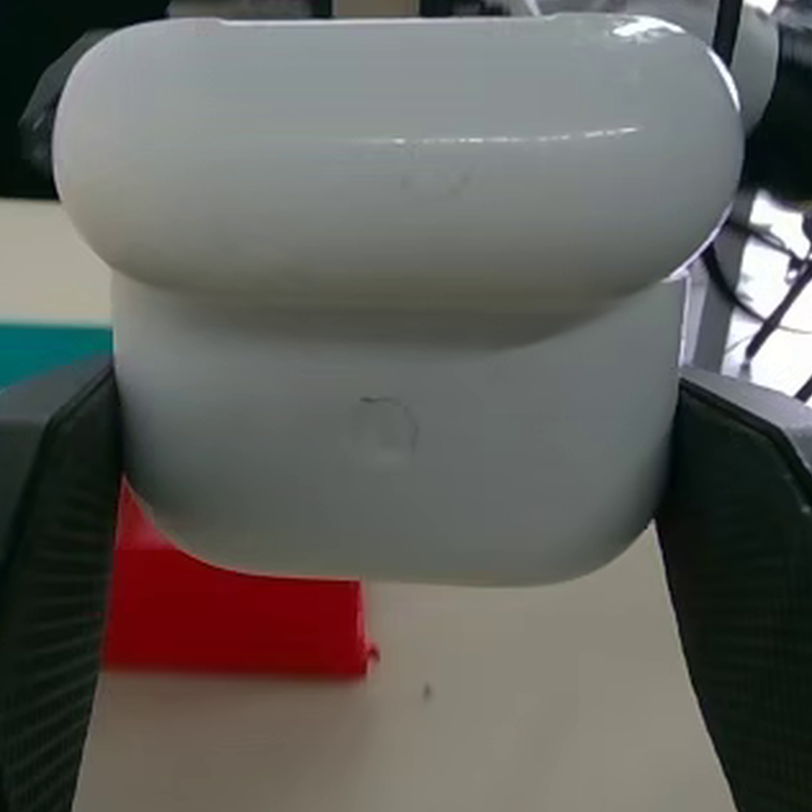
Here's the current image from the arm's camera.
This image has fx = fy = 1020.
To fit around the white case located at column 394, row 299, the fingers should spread 5 centimetres.
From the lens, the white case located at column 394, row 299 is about 8 centimetres away.
